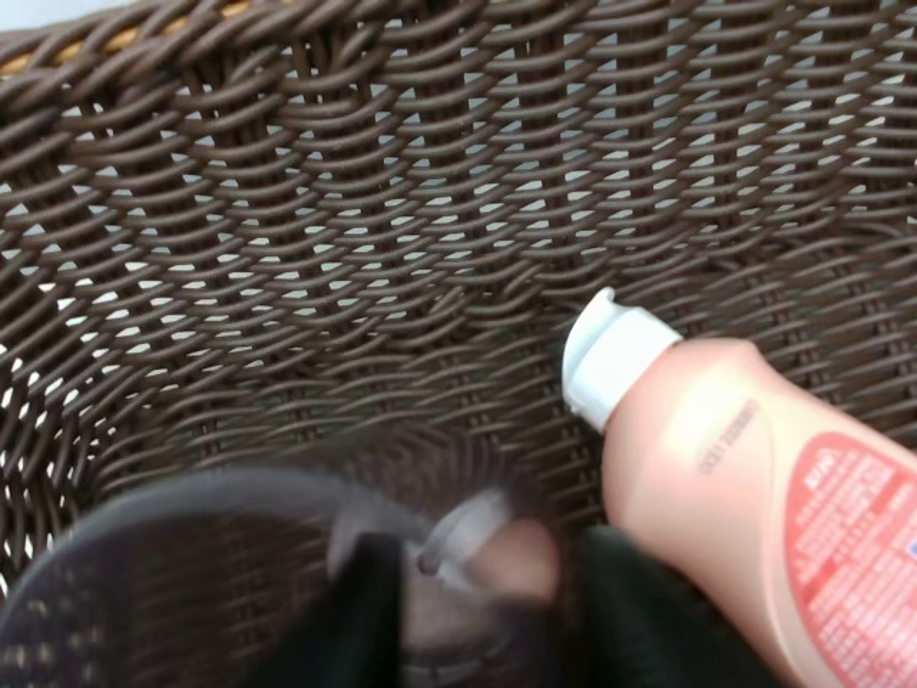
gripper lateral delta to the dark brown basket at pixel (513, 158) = Right: 1 cm
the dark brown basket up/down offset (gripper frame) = Up: 3 cm
